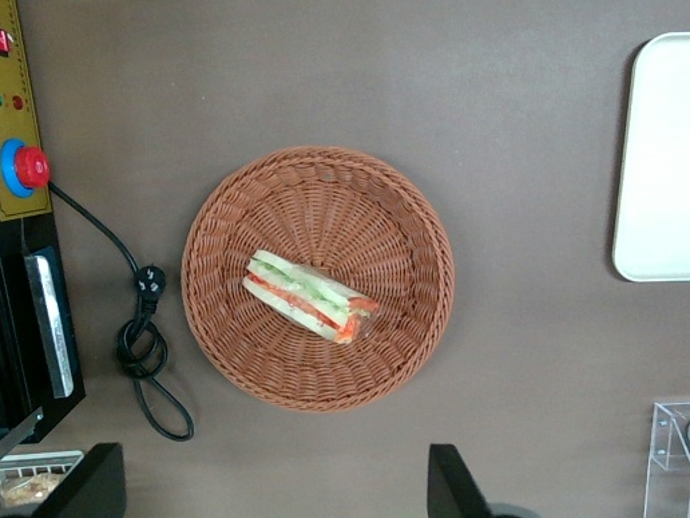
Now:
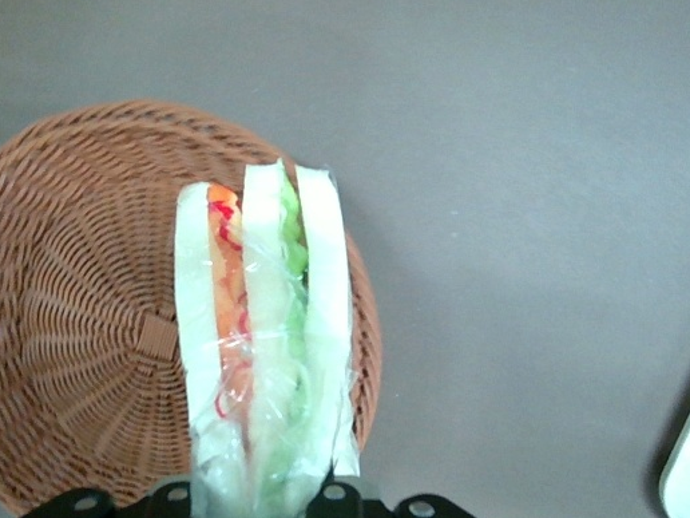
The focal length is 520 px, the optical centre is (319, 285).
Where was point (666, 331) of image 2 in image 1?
[591, 176]
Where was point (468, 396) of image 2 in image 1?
[496, 251]
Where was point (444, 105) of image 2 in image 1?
[432, 93]
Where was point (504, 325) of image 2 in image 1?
[503, 204]
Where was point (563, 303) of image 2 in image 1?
[531, 180]
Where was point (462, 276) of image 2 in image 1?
[471, 185]
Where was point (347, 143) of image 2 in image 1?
[384, 133]
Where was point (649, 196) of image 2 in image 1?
[558, 105]
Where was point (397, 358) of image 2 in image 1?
[450, 243]
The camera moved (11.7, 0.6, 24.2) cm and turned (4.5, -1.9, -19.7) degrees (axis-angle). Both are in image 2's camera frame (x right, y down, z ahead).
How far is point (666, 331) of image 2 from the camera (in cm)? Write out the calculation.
In image 1: (591, 176)
Lens distortion: small
With the camera's turn undone = (591, 176) rotated by (-4.5, 1.9, 19.7) degrees = (626, 317)
Parallax in x = 626 − 666 = -40 px
Pixels from centre = 626 − 319 = 307 px
Depth = (focal length × move right − pixels from centre × move ahead) / parallax = (520 × 11.7 − 307 × 24.2) / (-40) = (6084 − 7429.4) / (-40) = -1345.4 / (-40) = 33.6 cm
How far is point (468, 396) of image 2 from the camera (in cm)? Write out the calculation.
In image 1: (496, 251)
Lens distortion: small
With the camera's turn undone = (496, 251) rotated by (-4.5, 1.9, 19.7) degrees = (510, 356)
Parallax in x = 510 − 468 = 42 px
Pixels from centre = 510 − 319 = 191 px
Depth = (focal length × move right − pixels from centre × move ahead) / parallax = (520 × 11.7 − 191 × 24.2) / 42 = (6084 − 4622.2) / 42 = 1461.8 / 42 = 34.8 cm
